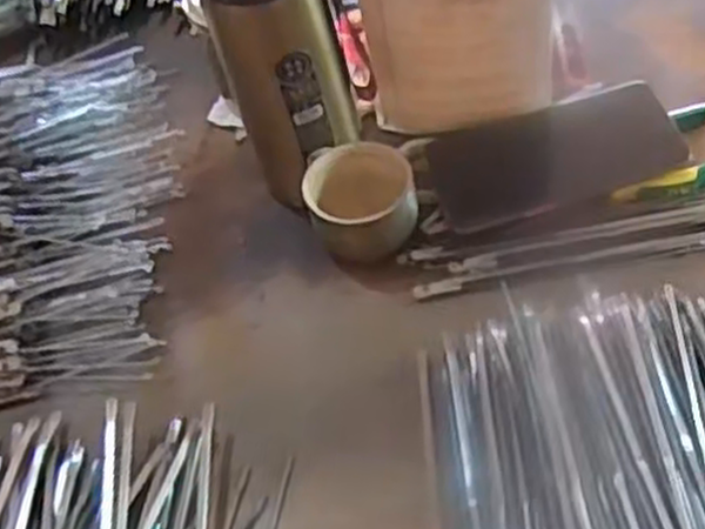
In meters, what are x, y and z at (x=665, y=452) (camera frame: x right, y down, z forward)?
(0.146, 0.088, 0.418)

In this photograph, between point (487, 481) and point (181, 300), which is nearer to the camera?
point (487, 481)

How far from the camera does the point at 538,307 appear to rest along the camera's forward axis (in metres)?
0.497

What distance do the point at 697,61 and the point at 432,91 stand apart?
18.6 cm

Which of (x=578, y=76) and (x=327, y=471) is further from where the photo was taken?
(x=578, y=76)

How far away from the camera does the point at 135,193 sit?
60.7 cm

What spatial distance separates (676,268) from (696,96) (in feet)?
0.458

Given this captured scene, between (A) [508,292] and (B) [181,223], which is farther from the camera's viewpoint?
(B) [181,223]

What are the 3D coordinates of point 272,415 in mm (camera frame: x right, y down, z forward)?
(-41, 81, 515)

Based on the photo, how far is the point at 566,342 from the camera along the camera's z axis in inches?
18.74

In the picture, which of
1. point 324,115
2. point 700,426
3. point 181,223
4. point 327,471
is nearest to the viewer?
point 700,426

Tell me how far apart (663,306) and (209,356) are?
25.8 centimetres

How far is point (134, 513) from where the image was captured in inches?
18.61

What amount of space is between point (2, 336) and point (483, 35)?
0.315m

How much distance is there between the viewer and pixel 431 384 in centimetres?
49.5

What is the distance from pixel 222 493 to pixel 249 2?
0.824ft

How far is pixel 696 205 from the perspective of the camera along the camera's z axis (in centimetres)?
52.8

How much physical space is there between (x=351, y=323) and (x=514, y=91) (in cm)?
17.6

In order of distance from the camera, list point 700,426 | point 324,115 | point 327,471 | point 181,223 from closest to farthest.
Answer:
point 700,426 → point 327,471 → point 324,115 → point 181,223

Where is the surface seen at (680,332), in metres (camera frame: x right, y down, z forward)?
(0.171, 0.036, 0.460)

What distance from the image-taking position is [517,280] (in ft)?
1.704

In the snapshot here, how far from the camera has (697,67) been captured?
586mm

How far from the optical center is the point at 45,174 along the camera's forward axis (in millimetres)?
589
